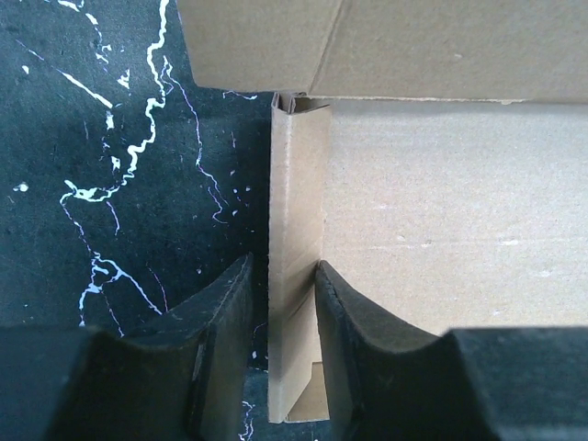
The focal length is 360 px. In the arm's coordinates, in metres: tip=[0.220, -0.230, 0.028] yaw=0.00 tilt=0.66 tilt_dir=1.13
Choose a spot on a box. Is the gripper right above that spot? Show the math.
Box: at (439, 192)
Going straight down, the gripper lands at: (283, 268)
Error right in the picture ≈ 0.065 m
Error up in the picture ≈ 0.030 m
Picture right, in the arm's axes = (cos(yaw), sin(yaw)) = (cos(0.00), sin(0.00)) = (1.000, 0.000)
Picture up, in the arm's axes = (-sin(yaw), cos(yaw)) = (0.000, 1.000)
Move = error right × picture right + error up × picture up = 0.065 × (1.000, 0.000) + 0.030 × (0.000, 1.000) = (0.065, 0.030) m
Goal = tip + move = (0.220, -0.230) + (0.065, 0.030) = (0.285, -0.200) m
Distance to move = √(0.065² + 0.030²) = 0.072 m
Lined up (within 0.02 m)? 0.072 ≥ 0.02, so no
